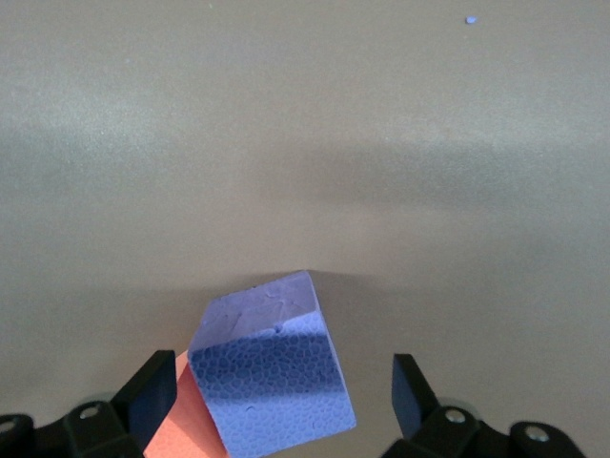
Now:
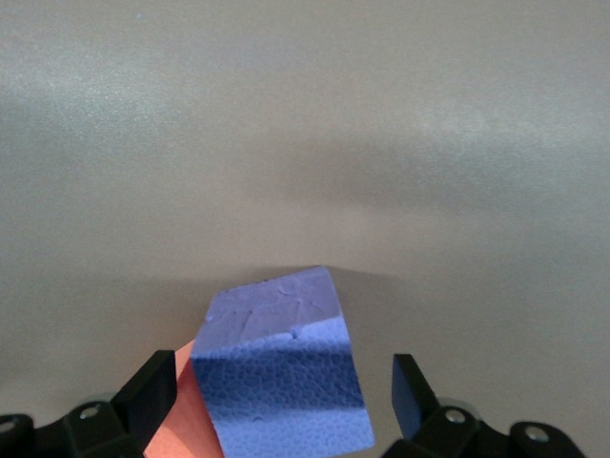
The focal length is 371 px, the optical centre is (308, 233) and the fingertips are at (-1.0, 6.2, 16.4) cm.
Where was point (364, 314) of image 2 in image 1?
[346, 312]
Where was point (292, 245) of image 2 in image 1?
[278, 253]
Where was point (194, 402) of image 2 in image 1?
[194, 397]
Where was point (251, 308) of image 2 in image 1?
[240, 311]
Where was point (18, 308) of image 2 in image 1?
[31, 327]
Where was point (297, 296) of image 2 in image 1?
[281, 297]
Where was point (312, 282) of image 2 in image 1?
[294, 285]
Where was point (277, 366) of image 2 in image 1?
[264, 359]
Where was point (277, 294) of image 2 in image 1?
[264, 297]
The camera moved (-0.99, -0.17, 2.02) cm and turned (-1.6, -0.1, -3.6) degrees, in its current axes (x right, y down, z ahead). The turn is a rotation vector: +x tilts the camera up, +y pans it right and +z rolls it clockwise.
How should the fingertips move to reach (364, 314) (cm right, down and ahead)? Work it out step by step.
In image 1: (346, 312)
Lens distortion: small
Without the rotation = (346, 312) rotated by (1.6, 0.1, 3.6) degrees = (342, 303)
Parallax in x = 342 - 364 = -22 px
Pixels from centre = 342 - 308 = 34 px
Depth = (focal length * move right - pixels from centre * move ahead) / parallax = (371 * (-0.99) - 34 * 2.02) / (-22) = (-367.29 - 68.68) / (-22) = -435.97 / (-22) = 19.8 cm
Right of the camera = (x - centre x) * depth / focal length = (364 - 308) * 19.8 / 371 = 3.0 cm
Down from the camera = (y - centre y) * depth / focal length = (314 - 233) * 19.8 / 371 = 4.3 cm
From the fingertips = (right, down, depth) - fingertips = (3.0, 4.3, 19.8) - (-1.0, 6.2, 16.4) = (4.0, -1.9, 3.4) cm
Between the fingers? no
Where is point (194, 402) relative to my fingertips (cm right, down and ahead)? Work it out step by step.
In image 1: (194, 397)
Lens distortion: small
Without the rotation = (194, 397) rotated by (1.6, 0.1, 3.6) degrees = (186, 377)
Parallax in y = 377 - 402 = -25 px
Pixels from centre = 377 - 233 = 144 px
Depth = (focal length * move down - pixels from centre * move ahead) / parallax = (371 * (-0.17) - 144 * 2.02) / (-25) = (-63.07 - 290.88) / (-25) = -353.95 / (-25) = 14.2 cm
Right of the camera = (x - centre x) * depth / focal length = (194 - 308) * 14.2 / 371 = -4.4 cm
Down from the camera = (y - centre y) * depth / focal length = (402 - 233) * 14.2 / 371 = 6.5 cm
From the fingertips = (right, down, depth) - fingertips = (-4.4, 6.5, 14.2) - (-1.0, 6.2, 16.4) = (-3.4, 0.3, -2.2) cm
Between the fingers? maybe
